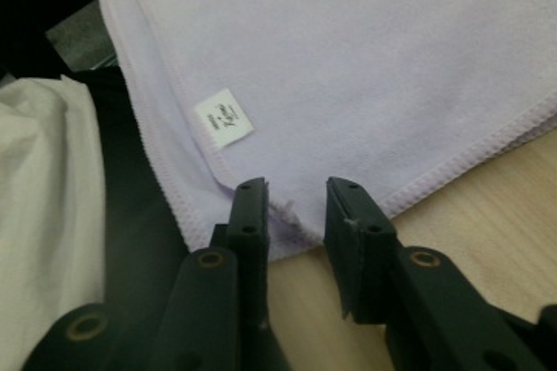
<question>For the label at [223, 116] and the person at [16, 192], which is farther from the camera? Tell me briefly.</question>
<answer>The person is further.</answer>
<question>What's the actual width across the label at [223, 116]? Tell me briefly.</question>
<answer>Around 19 millimeters across.</answer>
